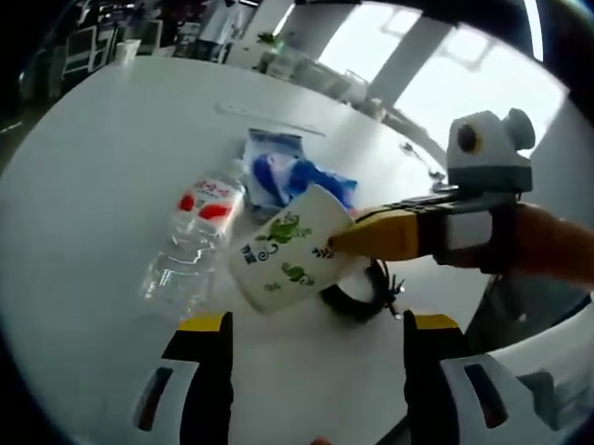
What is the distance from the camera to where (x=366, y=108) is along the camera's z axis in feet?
6.632

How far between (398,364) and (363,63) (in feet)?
12.602

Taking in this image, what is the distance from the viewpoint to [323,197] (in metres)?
0.129

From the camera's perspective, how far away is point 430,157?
1.563 m

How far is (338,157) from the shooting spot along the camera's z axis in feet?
1.579

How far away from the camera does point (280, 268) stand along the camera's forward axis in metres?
0.128

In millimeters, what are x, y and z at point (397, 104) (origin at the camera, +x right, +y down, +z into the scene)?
(1300, -1582, 2328)

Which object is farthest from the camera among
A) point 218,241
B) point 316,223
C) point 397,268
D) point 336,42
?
point 336,42

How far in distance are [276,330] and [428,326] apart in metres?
0.130

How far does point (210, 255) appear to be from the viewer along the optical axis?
0.141m

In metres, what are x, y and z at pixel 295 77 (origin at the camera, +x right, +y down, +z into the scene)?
(-0.030, -1.075, 1.346)

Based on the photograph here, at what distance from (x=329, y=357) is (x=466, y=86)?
2.851 metres

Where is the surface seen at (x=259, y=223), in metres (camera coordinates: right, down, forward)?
(-0.043, 0.001, 0.246)

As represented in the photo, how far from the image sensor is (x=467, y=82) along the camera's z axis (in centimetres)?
148.1

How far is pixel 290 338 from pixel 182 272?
10.8cm

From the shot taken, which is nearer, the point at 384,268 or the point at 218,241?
the point at 218,241

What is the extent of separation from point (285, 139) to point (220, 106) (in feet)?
0.636

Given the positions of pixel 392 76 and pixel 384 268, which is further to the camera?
pixel 392 76

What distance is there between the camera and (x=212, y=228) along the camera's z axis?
14.8cm

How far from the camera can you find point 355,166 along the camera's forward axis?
0.496 metres

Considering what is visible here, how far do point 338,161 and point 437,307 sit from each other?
1.195 feet

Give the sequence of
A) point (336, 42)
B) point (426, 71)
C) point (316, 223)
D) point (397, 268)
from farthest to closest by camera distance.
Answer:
1. point (336, 42)
2. point (426, 71)
3. point (397, 268)
4. point (316, 223)

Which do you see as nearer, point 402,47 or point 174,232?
point 174,232
